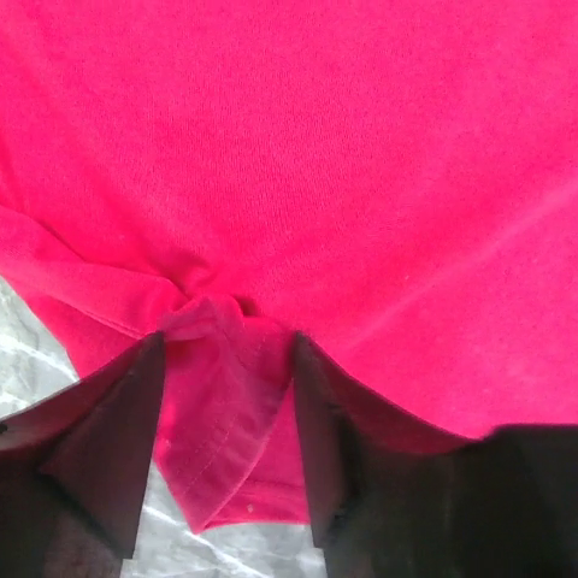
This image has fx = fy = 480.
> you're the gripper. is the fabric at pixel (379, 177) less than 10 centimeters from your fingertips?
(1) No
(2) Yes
(2)
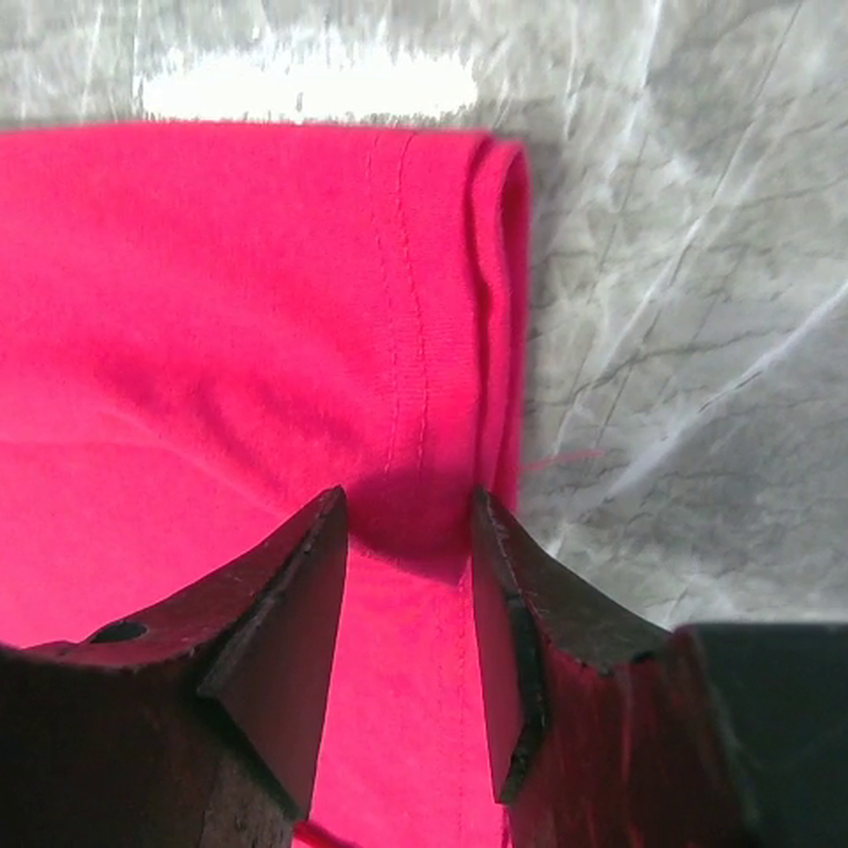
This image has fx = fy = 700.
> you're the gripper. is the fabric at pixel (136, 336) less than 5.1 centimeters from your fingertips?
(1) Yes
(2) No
(2)
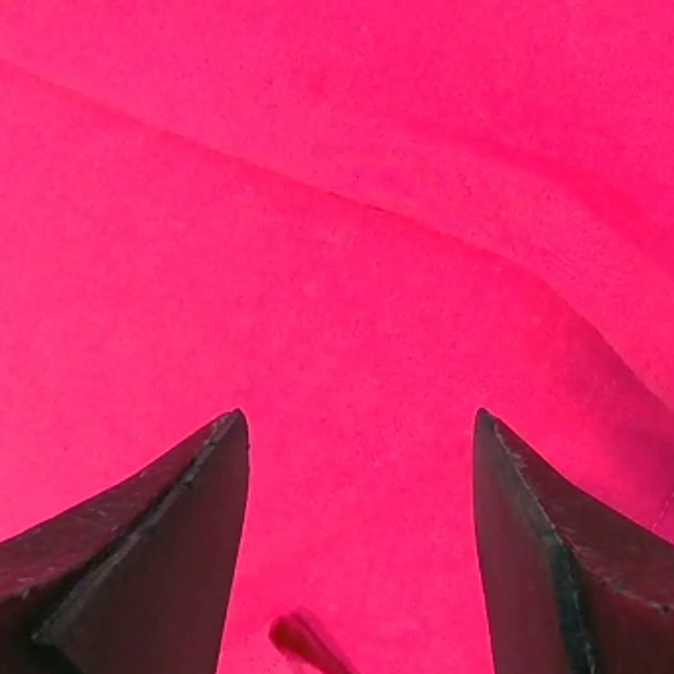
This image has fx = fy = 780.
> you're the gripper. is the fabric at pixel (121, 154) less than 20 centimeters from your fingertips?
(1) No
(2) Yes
(2)
